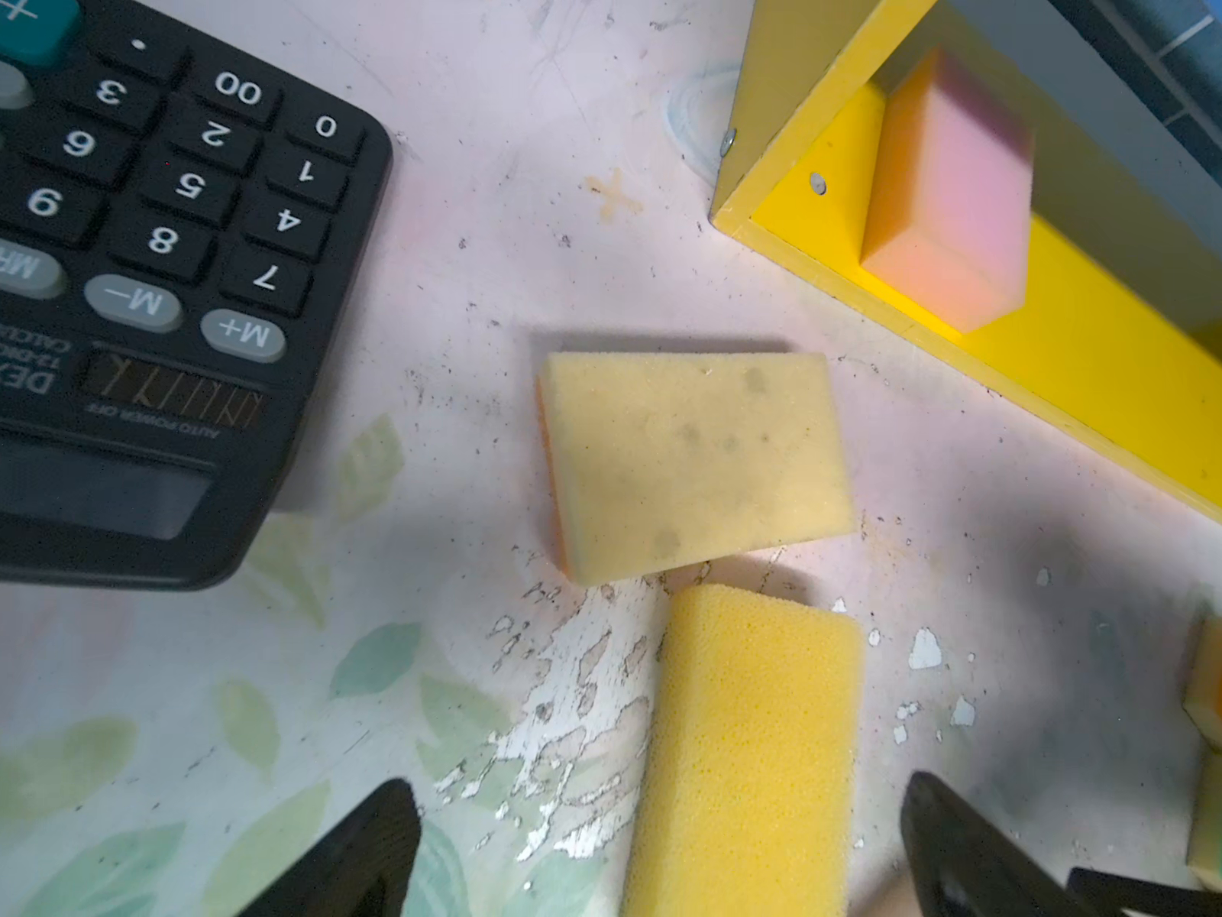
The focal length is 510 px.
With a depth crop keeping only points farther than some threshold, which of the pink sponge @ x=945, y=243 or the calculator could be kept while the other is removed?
the pink sponge
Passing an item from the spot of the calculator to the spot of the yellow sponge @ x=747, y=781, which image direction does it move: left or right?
right
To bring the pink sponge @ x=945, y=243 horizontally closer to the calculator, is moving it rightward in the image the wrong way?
yes
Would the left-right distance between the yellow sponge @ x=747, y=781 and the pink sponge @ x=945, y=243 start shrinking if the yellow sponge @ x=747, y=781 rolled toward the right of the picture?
yes
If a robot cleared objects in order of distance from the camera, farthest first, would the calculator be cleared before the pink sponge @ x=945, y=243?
no
